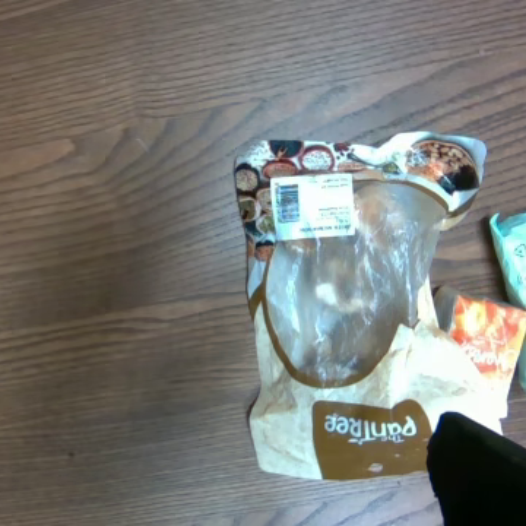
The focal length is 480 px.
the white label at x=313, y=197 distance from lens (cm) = 28.6
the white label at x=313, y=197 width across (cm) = 4.7
